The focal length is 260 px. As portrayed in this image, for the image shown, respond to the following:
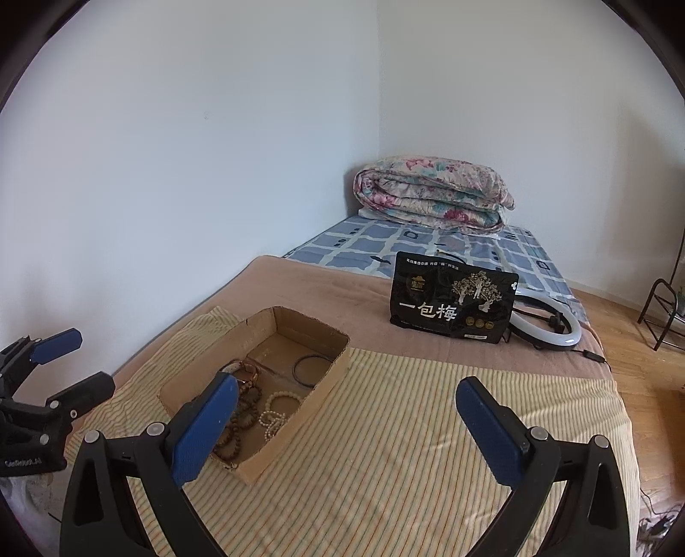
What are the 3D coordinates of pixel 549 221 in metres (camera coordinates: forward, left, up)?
(1.227, -1.281, 0.477)

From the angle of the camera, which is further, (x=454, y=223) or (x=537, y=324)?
(x=454, y=223)

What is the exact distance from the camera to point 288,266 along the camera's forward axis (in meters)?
0.720

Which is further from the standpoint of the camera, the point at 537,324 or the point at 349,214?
the point at 349,214

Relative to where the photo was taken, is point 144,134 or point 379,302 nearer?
point 144,134

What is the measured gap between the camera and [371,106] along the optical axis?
47.75 inches

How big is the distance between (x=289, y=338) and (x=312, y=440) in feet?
0.667

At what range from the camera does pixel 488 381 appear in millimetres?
375

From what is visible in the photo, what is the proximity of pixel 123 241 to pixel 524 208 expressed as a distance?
1827 millimetres

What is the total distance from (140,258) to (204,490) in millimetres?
434

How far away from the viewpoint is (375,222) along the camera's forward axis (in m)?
1.192

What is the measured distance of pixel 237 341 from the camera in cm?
40.6

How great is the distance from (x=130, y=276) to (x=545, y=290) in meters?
1.099

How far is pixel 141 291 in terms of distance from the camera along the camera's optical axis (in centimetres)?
42.3

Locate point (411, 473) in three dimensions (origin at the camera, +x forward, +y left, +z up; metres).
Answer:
(0.260, -0.081, -0.212)

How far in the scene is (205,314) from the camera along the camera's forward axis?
52.0 centimetres

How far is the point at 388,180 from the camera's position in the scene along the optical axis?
1099mm
